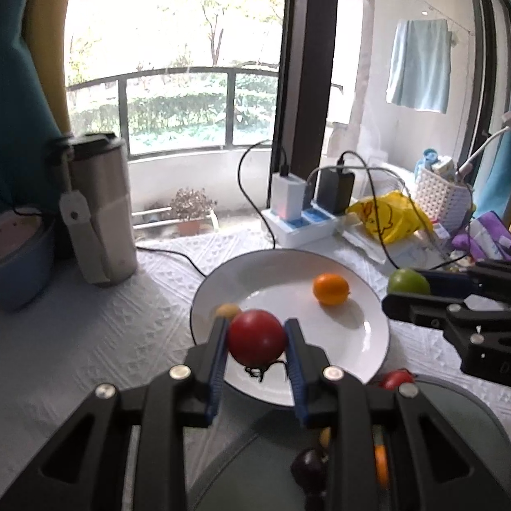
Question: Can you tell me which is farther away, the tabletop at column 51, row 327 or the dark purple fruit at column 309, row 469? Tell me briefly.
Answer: Probably the tabletop.

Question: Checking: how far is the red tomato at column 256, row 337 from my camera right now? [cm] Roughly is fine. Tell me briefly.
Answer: About 10 cm.

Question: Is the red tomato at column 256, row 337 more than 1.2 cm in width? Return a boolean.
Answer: true

